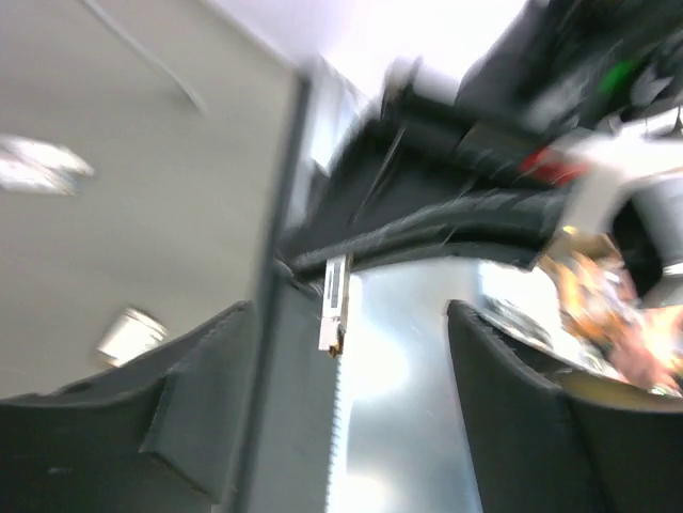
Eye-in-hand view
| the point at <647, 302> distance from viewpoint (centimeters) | 17.3 |
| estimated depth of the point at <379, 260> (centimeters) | 20.2 |
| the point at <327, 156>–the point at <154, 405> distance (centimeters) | 60.6 |
